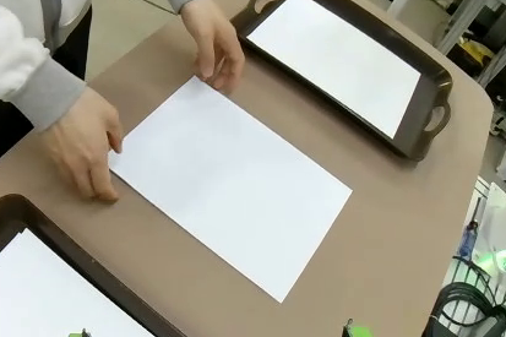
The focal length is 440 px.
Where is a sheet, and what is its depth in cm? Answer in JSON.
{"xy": [352, 68], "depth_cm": 73.9}
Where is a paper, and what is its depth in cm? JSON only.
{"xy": [262, 205], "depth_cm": 58.8}
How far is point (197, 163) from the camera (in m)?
0.60
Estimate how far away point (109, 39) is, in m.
1.83
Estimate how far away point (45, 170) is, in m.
0.55
